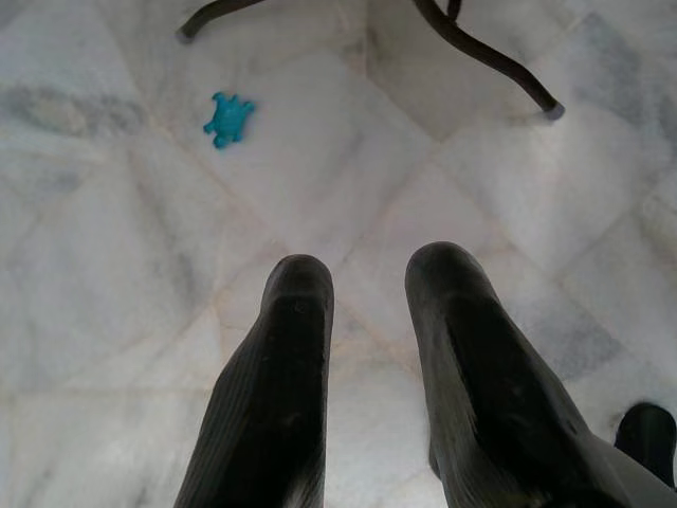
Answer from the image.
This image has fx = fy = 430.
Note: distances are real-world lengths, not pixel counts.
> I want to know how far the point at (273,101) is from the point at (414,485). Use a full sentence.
The 3D distance between the point at (273,101) and the point at (414,485) comes to 64.2 cm.
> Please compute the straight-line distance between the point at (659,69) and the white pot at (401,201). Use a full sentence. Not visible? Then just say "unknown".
unknown
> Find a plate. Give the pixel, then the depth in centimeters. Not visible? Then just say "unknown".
unknown
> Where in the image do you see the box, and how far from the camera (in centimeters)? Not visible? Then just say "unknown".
unknown
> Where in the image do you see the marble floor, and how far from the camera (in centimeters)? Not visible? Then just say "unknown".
(127,212), 72.1 cm
